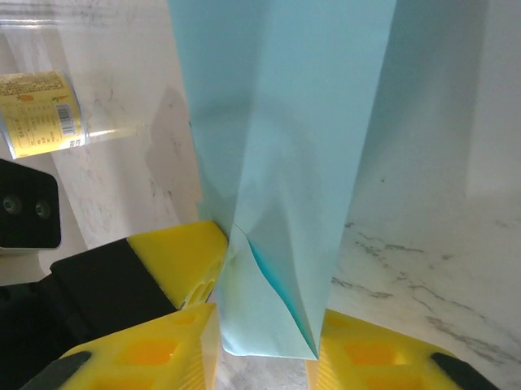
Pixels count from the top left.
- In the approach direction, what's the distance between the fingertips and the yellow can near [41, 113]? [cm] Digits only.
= 21.4
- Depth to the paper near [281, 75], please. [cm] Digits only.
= 9.3
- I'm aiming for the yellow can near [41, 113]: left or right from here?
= left
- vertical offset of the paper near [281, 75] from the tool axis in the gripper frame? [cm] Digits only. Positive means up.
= +6.5
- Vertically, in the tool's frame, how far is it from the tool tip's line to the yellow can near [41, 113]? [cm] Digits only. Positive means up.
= +2.3
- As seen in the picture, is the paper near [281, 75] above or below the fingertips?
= above
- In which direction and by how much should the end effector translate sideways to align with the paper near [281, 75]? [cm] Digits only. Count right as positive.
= +0.5
